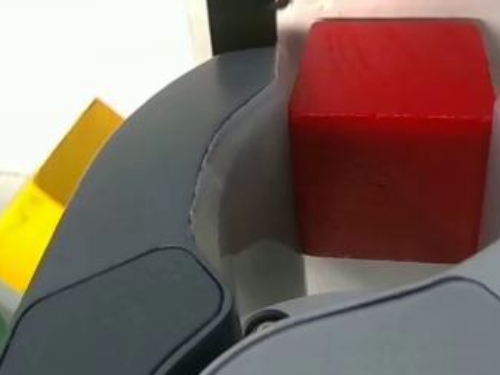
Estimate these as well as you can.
Measure longest side of the red cube @ 392,98. I need it in cm. No need to be exact. Leave out the unit.
6
Is the red cube @ 392,98's width bigger than 2 centimeters?
yes
What's the distance to the red cube @ 392,98 from the camera position (cm)? No need to be exact. Leave out the unit.
12
